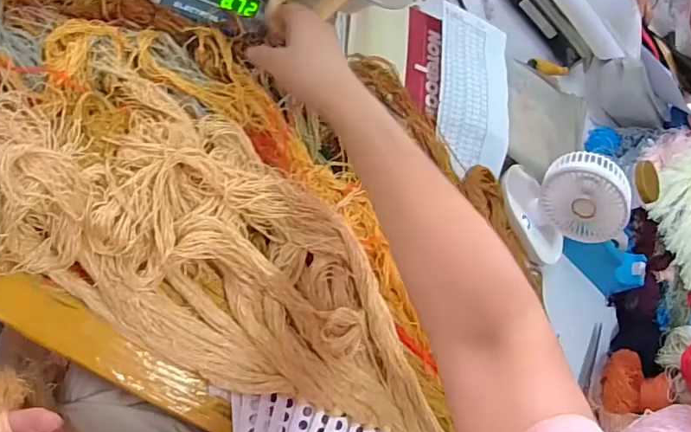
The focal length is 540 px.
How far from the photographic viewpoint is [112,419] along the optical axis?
0.472m

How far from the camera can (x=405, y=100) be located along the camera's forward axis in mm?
600

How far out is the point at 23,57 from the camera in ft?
1.268

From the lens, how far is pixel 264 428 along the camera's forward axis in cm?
46.3

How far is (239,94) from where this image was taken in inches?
18.07

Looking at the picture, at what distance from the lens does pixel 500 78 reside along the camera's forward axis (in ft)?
2.180

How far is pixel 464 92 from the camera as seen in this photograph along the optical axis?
2.070 ft

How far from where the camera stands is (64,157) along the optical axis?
0.359m

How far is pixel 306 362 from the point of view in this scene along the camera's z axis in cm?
46.7
